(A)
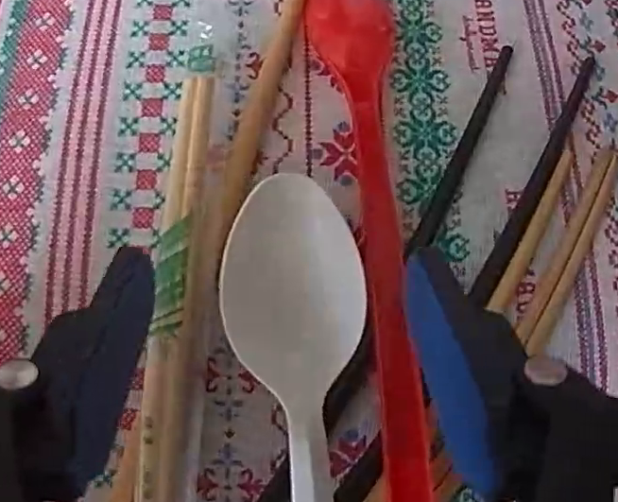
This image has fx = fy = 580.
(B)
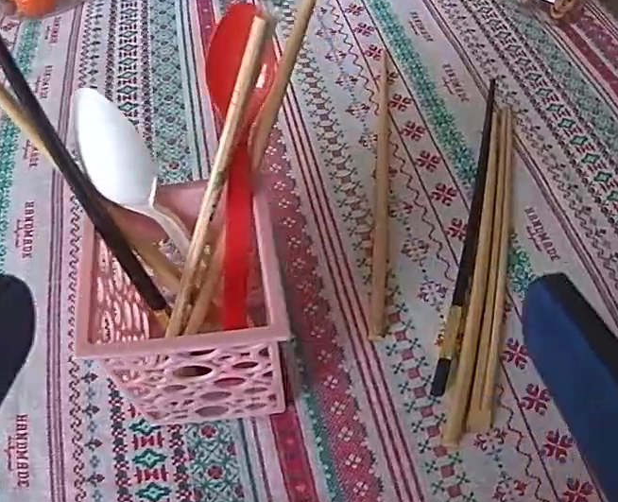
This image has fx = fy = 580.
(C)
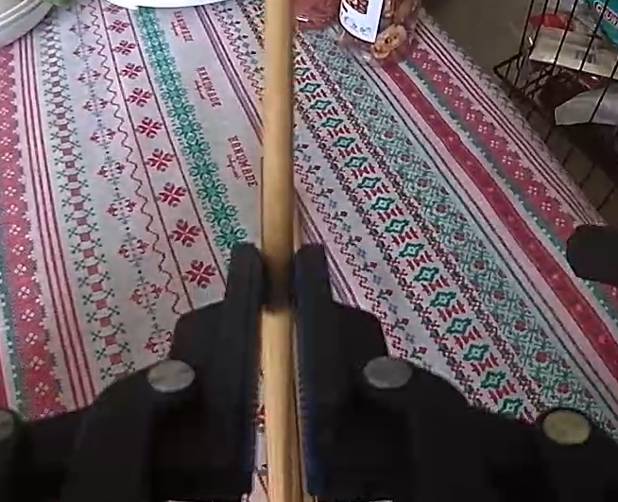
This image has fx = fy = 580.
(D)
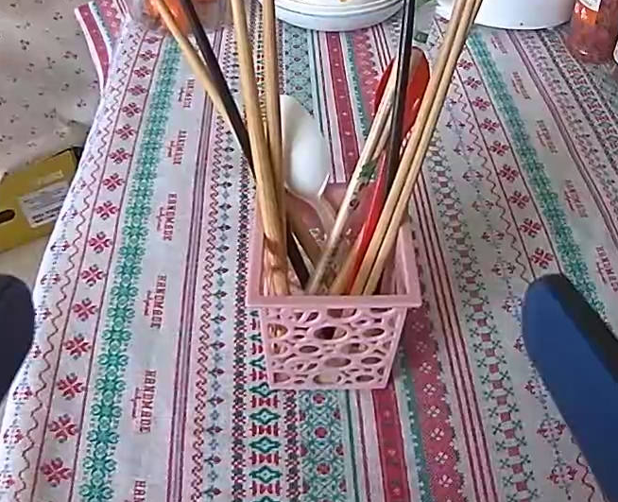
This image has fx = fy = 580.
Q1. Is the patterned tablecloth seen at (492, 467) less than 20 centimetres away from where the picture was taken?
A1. no

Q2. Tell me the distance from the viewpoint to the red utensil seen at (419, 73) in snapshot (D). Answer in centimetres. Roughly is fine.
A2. roughly 26 centimetres

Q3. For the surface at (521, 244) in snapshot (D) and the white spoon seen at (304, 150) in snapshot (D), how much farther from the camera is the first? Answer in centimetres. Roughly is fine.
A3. roughly 13 centimetres

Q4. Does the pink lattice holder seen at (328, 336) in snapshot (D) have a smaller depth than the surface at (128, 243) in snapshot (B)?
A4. no

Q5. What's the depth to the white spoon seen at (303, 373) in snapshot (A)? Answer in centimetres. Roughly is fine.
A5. roughly 14 centimetres

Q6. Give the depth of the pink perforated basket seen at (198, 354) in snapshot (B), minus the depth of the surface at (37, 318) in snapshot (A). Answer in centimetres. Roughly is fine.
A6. 6 centimetres

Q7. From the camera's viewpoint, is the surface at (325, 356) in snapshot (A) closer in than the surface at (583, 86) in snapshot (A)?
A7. yes

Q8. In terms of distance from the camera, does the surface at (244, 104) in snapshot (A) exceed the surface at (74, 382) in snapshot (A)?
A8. yes

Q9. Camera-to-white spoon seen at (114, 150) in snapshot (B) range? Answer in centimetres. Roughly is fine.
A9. roughly 20 centimetres

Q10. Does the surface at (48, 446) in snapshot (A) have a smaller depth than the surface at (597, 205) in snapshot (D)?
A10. yes

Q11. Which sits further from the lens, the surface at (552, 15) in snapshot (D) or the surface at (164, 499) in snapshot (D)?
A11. the surface at (552, 15) in snapshot (D)

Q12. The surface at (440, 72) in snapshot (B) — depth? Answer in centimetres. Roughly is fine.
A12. roughly 42 centimetres

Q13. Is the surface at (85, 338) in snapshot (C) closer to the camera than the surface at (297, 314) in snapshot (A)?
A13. no

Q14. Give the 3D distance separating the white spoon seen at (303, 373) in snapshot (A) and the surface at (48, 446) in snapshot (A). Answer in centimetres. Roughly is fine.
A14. roughly 8 centimetres

